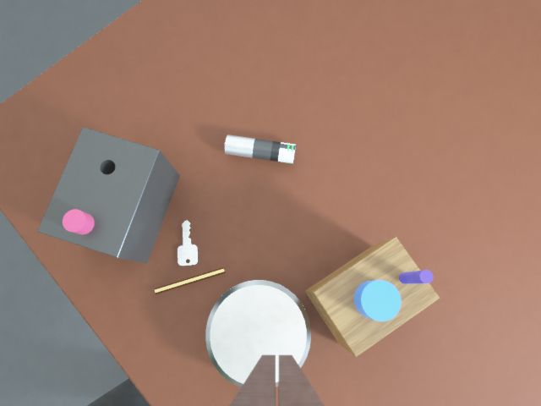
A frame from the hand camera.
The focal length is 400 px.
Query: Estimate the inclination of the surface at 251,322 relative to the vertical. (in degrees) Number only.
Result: 90
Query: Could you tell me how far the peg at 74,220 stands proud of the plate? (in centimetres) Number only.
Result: 1.4
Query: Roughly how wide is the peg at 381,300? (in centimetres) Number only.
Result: 2.7
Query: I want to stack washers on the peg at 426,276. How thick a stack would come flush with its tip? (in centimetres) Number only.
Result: 4.1
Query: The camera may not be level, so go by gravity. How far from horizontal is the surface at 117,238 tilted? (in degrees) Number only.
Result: 0
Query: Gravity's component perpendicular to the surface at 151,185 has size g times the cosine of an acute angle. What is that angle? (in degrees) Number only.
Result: 90
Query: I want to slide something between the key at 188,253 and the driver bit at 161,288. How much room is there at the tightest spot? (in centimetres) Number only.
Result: 1.0
